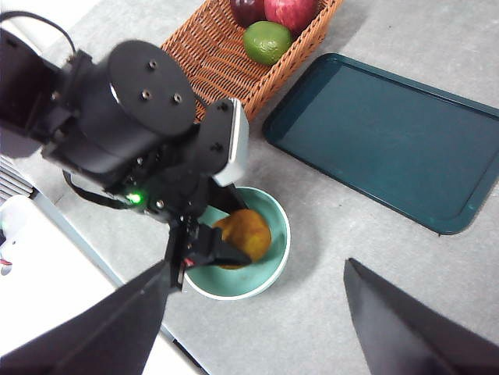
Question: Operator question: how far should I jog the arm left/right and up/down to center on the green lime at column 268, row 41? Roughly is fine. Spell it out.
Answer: Two centimetres to the right, eight centimetres up

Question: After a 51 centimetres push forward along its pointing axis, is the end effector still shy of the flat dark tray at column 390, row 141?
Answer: Nope

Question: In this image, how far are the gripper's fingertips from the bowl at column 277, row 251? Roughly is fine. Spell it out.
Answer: Twenty-four centimetres

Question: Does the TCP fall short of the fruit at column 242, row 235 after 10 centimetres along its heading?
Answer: Yep

